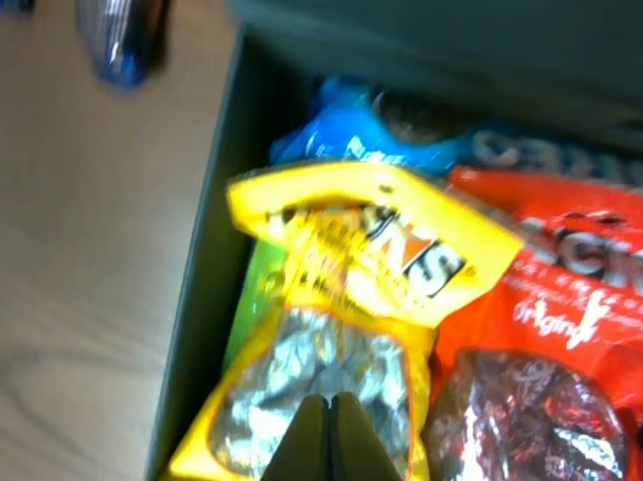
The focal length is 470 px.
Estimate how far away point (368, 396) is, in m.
0.175
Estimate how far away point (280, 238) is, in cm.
18.1
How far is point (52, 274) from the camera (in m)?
0.254
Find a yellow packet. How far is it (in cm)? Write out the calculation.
Pixel: (434, 252)
Endpoints: (275, 172), (479, 295)
Size in the image = sqrt((479 - 275)**2 + (295 - 172)**2) = 238 px
True size ~ 8.7 cm
Depth = focal length * true size / size in the image = 470 * 8.7 / 238 = 17.2 cm
